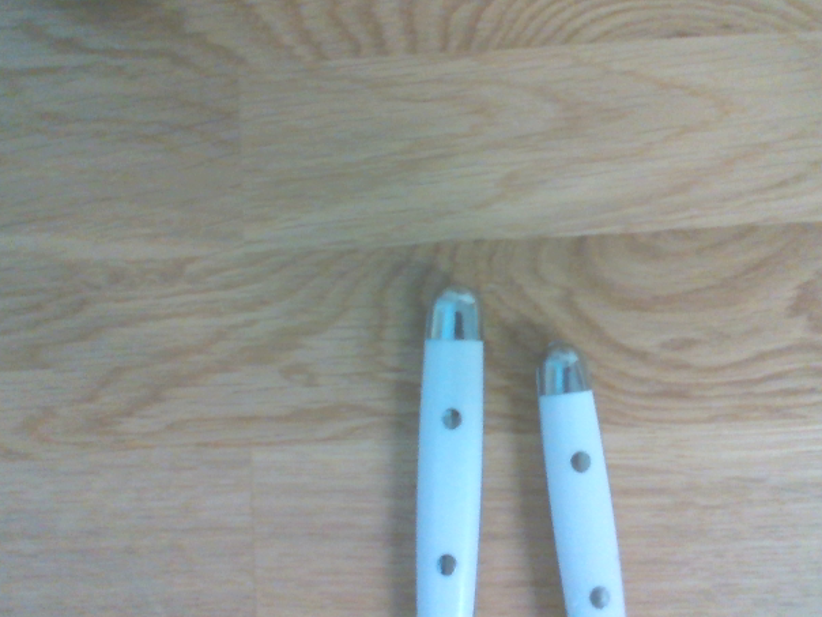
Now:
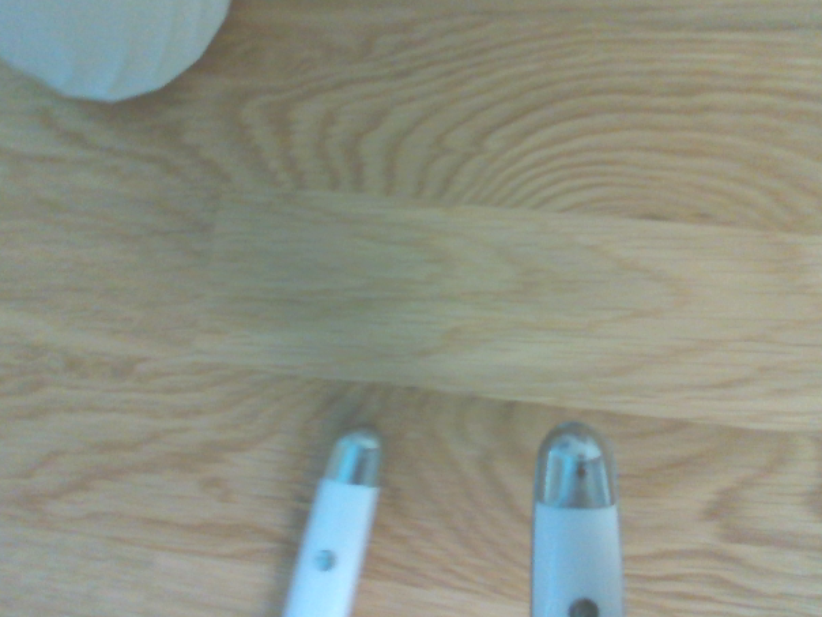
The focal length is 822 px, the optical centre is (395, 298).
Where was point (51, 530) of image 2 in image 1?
[125, 453]
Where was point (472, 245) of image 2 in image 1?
[512, 89]
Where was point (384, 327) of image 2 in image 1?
[437, 185]
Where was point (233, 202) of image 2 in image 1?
[257, 83]
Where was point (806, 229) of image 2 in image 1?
[821, 25]
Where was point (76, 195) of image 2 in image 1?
[85, 101]
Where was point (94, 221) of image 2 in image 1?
[110, 125]
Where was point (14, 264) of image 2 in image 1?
[28, 185]
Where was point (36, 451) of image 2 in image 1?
[92, 375]
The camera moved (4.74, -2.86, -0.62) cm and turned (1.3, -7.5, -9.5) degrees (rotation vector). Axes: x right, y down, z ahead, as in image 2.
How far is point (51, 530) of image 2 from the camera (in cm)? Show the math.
In image 1: (125, 453)
Lens distortion: small
Without the rotation = (125, 453) rotated by (-1.3, 7.5, 9.5) degrees = (216, 430)
Disparity in x = 216 − 51 = 165 px
Pixels from centre = 216 − 395 = -179 px
Depth = (focal length × move right − pixels from centre × move ahead) ÷ disparity = (822 × 4.74 − (-179) × (-0.62)) ÷ 165 = (3896.28 − 110.98) ÷ 165 = 3785.3 ÷ 165 = 22.9 cm
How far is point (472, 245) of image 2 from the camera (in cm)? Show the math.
In image 1: (512, 89)
Lens distortion: small
Without the rotation = (512, 89) rotated by (-1.3, 7.5, 9.5) degrees = (656, 134)
Disparity in x = 656 − 472 = 184 px
Pixels from centre = 656 − 395 = 261 px
Depth = (focal length × move right − pixels from centre × move ahead) ÷ disparity = (822 × 4.74 − 261 × (-0.62)) ÷ 184 = (3896.28 − (-161.82)) ÷ 184 = 4058.1 ÷ 184 = 22.1 cm
